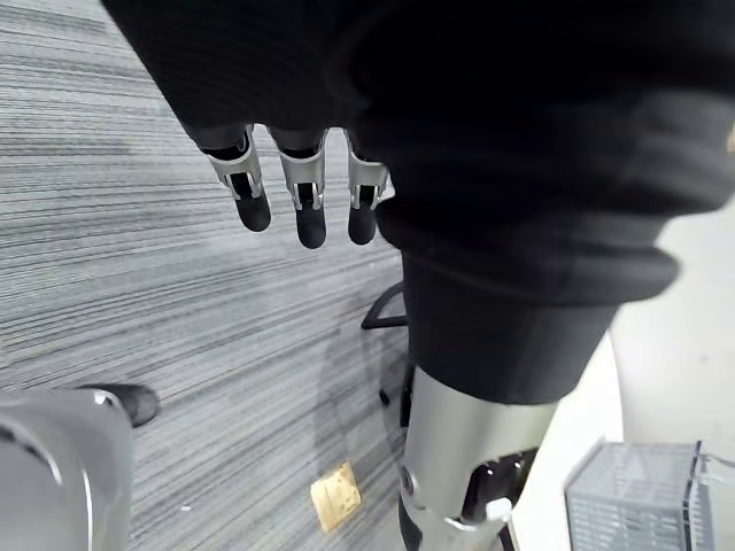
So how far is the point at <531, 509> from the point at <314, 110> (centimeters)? I'd say 65.7 cm.
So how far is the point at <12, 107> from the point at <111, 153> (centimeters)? I'd say 12.4 cm.
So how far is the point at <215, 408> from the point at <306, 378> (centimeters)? I'd say 17.9 cm.
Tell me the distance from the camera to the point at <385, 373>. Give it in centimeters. Maybe 87.0 cm.
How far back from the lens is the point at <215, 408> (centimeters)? About 59.5 cm from the camera.
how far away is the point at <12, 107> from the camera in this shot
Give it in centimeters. Approximately 47.1 cm.
